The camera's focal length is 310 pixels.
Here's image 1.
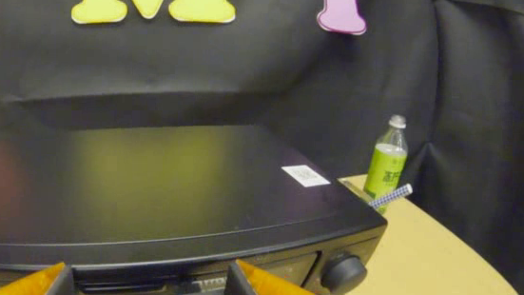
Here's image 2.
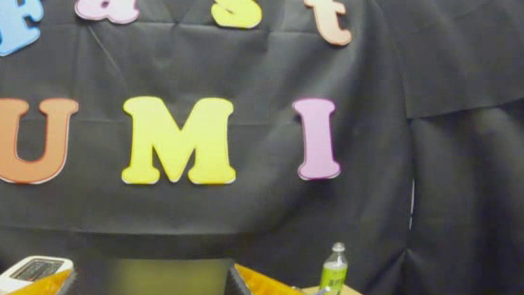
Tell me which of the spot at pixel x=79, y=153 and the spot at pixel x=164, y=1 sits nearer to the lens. The spot at pixel x=79, y=153
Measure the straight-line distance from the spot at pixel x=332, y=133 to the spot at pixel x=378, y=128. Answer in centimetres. About 23.9 centimetres
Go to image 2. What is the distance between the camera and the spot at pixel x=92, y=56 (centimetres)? About 88.6 centimetres
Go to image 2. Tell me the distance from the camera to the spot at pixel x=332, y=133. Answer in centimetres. About 110.2 centimetres
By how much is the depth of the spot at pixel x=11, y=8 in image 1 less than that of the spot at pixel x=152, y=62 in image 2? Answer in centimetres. 55.1 centimetres
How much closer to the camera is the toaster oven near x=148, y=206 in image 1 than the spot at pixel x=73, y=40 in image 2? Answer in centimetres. 68.0 centimetres
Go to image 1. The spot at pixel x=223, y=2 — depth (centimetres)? About 61.5 centimetres
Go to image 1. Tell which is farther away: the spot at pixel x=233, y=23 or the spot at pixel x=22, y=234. The spot at pixel x=233, y=23
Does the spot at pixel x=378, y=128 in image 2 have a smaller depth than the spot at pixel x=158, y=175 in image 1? No
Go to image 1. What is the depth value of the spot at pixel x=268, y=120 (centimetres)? About 73.5 centimetres
